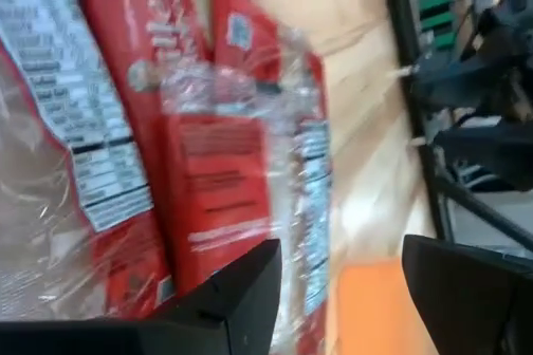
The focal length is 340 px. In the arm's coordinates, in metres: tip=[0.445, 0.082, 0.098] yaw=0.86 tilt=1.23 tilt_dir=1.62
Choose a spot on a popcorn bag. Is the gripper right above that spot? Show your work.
Popcorn bag: at (66, 244)
Spot straight below the gripper: (180, 267)
Error right in the picture ~ -0.040 m
Error up in the picture ~ 0.002 m
Picture right, in the arm's axes = (cos(yaw), sin(yaw)) = (cos(0.86), sin(0.86)) = (0.652, 0.758)
Picture up, in the arm's axes = (-sin(yaw), cos(yaw)) = (-0.758, 0.652)
Move = error right * picture right + error up * picture up = -0.040 * (0.652, 0.758) + 0.002 * (-0.758, 0.652) = (-0.028, -0.029) m
New position = tip + move = (0.445, 0.082) + (-0.028, -0.029) = (0.417, 0.053) m
Distance to move = sqrt((-0.028)**2 + (-0.029)**2) = 0.040 m
Lined up (within 0.02 m)? 0.040 >= 0.02, so no
